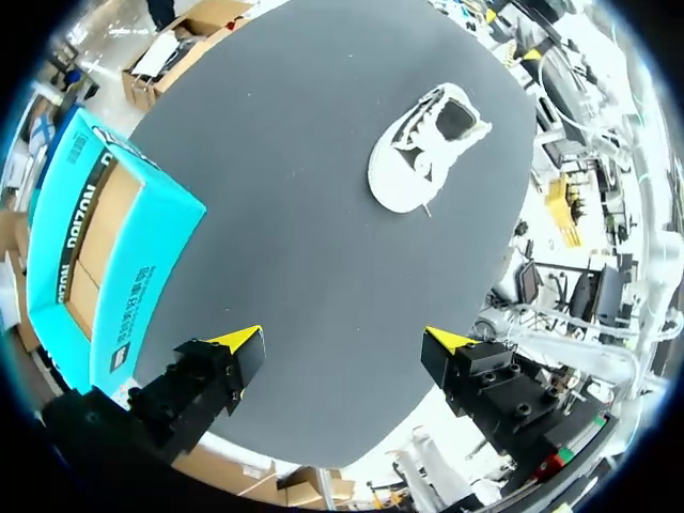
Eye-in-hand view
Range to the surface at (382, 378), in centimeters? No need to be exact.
The surface at (382, 378) sits about 32cm away.

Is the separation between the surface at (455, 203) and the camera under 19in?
yep

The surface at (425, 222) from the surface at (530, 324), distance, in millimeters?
They're about 1322mm apart.

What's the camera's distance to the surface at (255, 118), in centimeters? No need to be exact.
Depth: 26cm.

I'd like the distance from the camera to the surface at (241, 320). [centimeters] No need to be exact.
That's 27cm.

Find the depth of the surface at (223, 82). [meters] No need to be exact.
It's roughly 0.24m from the lens.

